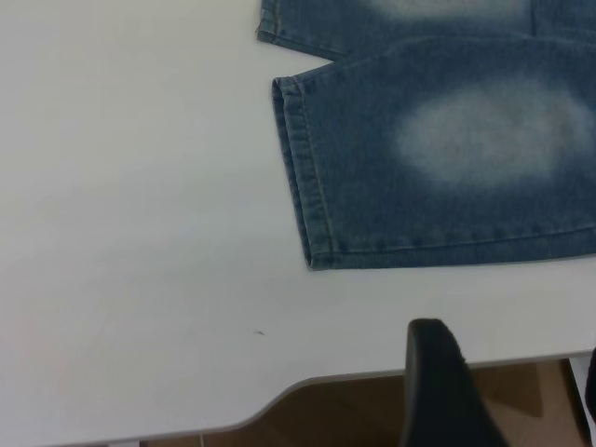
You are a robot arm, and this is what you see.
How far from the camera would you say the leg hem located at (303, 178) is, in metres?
It's about 0.447m away.

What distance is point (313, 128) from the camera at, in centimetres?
Estimated at 46.2cm.

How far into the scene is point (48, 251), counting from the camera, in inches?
Maybe 16.1in.

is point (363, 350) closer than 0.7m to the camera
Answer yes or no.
yes

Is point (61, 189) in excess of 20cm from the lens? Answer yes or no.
yes

